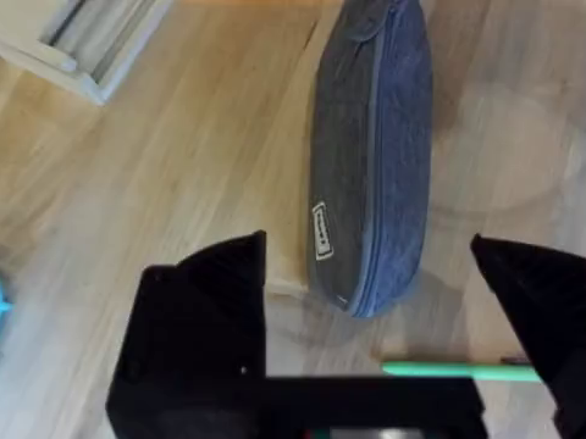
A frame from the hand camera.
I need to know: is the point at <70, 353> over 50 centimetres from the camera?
No.
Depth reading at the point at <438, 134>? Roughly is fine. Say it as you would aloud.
Thirty-seven centimetres.
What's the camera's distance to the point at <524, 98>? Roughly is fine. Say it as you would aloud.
Thirty-eight centimetres.
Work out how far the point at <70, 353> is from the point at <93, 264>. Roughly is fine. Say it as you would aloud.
Seven centimetres.
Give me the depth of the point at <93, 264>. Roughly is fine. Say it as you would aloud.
Thirty-four centimetres.
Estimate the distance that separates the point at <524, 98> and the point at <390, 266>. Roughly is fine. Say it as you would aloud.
Twenty-one centimetres.
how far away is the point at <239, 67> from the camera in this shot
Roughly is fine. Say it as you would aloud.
Thirty-nine centimetres.
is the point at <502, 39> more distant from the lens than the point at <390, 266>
Yes.
